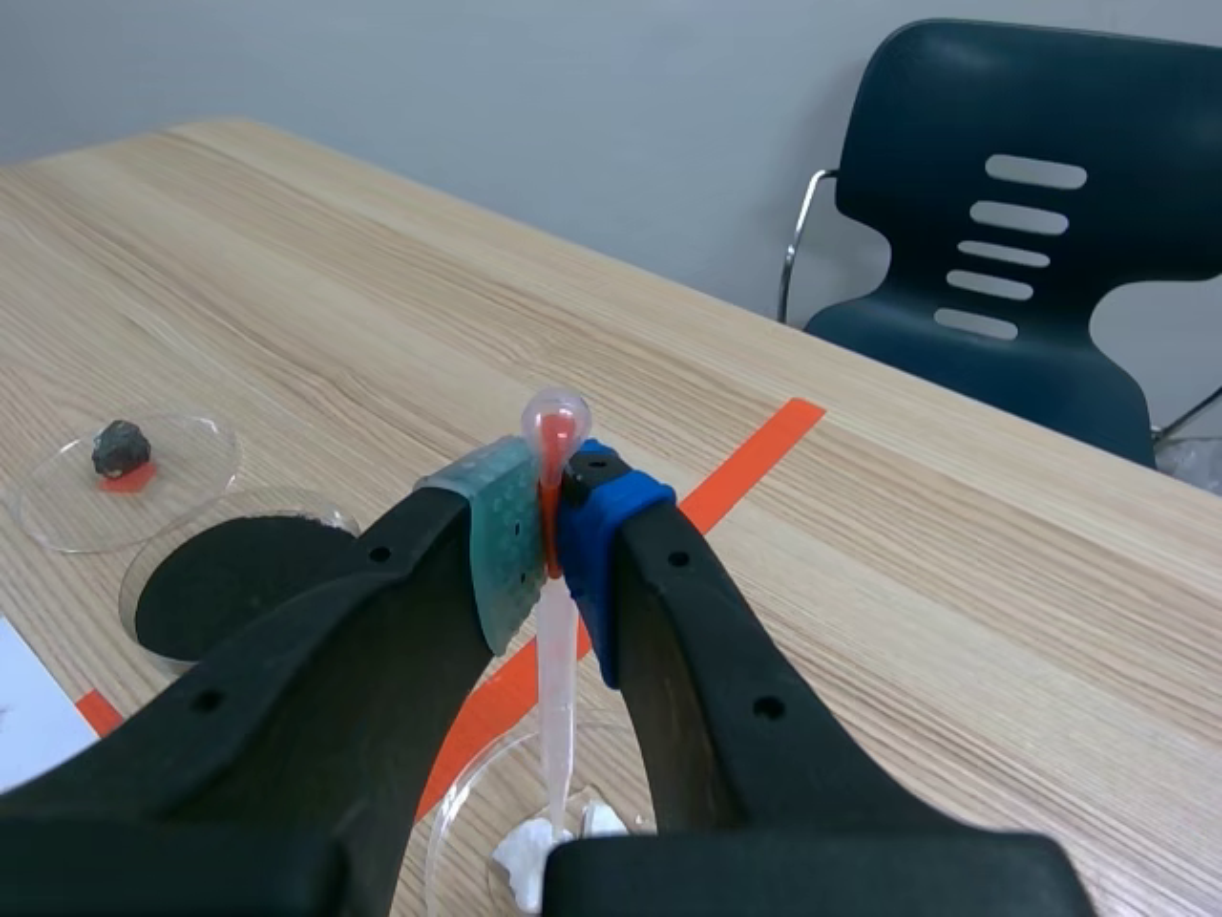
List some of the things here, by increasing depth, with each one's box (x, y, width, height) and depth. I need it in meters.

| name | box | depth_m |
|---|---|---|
| white chunk | [493, 818, 80, 95] | 0.215 |
| white chunk | [580, 800, 48, 37] | 0.222 |
| clear petri dish | [424, 713, 231, 204] | 0.241 |
| white paper sheet | [0, 617, 95, 176] | 0.251 |
| orange tape strip | [76, 690, 46, 47] | 0.256 |
| orange tape strip | [416, 399, 409, 421] | 0.265 |
| black powder | [134, 516, 221, 145] | 0.299 |
| clear petri dish | [10, 413, 231, 139] | 0.329 |
| dark grey rock | [92, 420, 59, 58] | 0.333 |
| clear petri dish | [118, 487, 243, 189] | 0.335 |
| dark blue chair | [779, 21, 443, 445] | 0.867 |

